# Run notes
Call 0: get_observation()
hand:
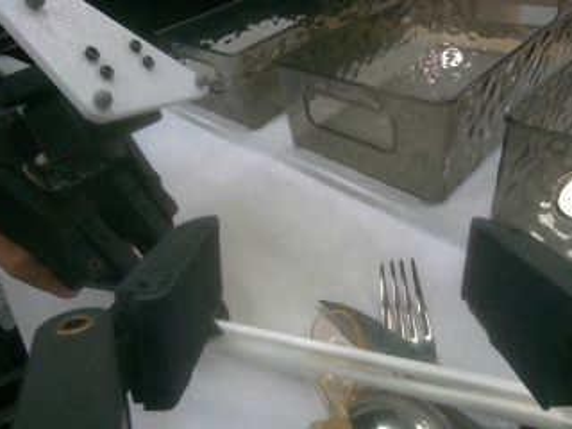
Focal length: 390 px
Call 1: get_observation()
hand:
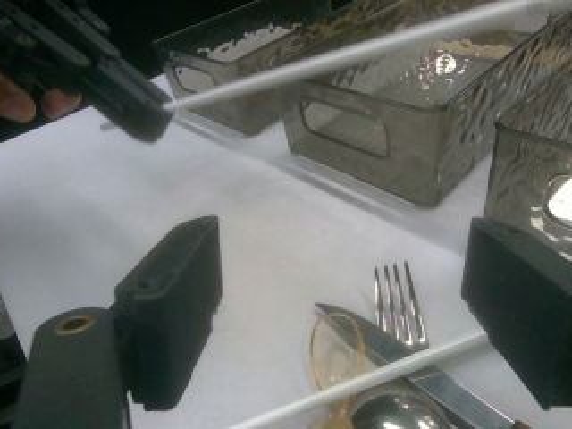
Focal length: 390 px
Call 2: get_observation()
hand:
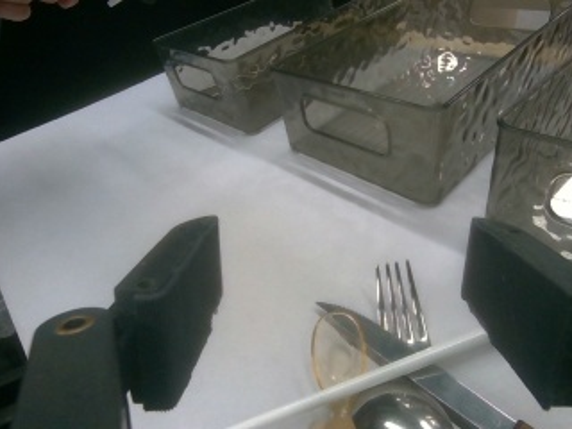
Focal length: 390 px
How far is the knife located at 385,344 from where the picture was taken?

Around 19.1 centimetres

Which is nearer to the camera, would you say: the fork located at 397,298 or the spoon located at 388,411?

The spoon

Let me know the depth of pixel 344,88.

Around 25.6 centimetres

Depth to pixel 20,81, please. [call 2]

Around 91.6 centimetres

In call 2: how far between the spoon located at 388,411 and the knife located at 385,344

Around 3.3 centimetres

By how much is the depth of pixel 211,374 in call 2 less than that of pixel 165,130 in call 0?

21.6 centimetres

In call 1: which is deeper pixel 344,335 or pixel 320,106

Pixel 320,106

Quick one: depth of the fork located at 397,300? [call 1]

Around 21.6 centimetres

